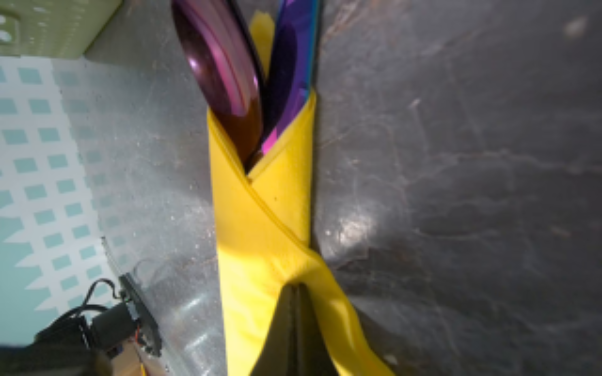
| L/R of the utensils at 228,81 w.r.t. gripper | Left |
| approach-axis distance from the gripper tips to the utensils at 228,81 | 0.015m |
